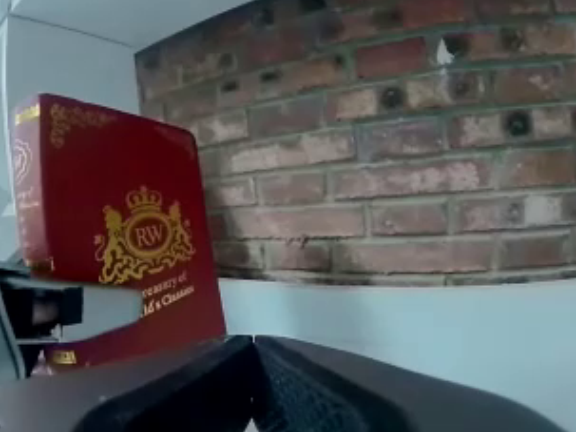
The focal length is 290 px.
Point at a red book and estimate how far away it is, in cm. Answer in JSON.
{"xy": [109, 196], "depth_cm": 19.7}
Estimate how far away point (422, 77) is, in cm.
35.1
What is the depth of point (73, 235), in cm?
16.9
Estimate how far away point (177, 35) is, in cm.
51.6
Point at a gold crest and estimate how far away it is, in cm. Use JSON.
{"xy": [147, 240], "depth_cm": 22.3}
